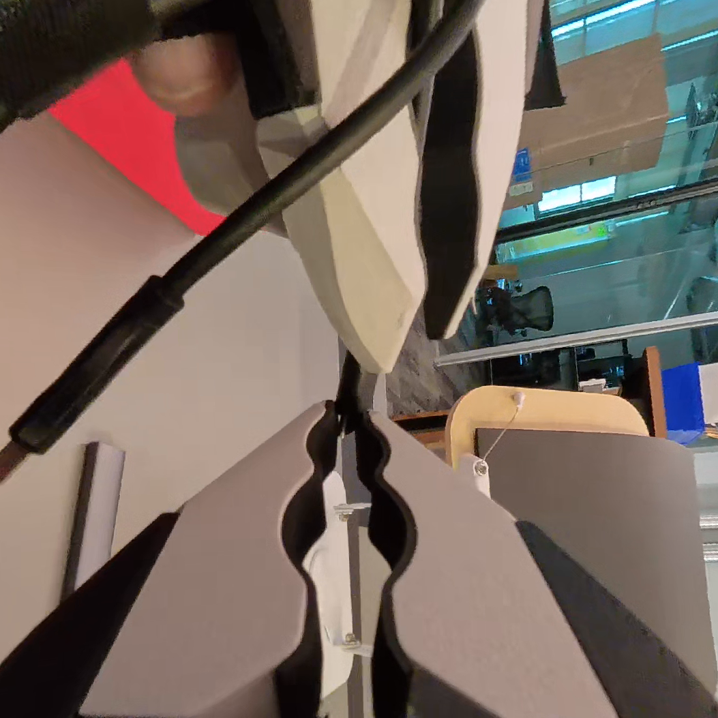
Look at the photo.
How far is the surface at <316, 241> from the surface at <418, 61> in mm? A straight line from the surface at <316, 241> to the surface at <418, 61> would be 32 mm long.
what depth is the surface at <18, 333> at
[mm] The distance from the camera to the surface at <18, 333> comes out to 272 mm.
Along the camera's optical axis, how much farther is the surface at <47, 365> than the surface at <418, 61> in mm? The surface at <47, 365> is more remote from the camera than the surface at <418, 61> by 186 mm.
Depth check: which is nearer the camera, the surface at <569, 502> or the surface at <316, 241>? Of the two, the surface at <569, 502> and the surface at <316, 241>, the one nearest the camera is the surface at <316, 241>.
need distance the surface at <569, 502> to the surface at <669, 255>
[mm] The estimated distance from the surface at <669, 255> to the surface at <569, 502> is 5596 mm.
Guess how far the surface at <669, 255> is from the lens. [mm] Looking through the camera, the surface at <669, 255> is about 5332 mm away.
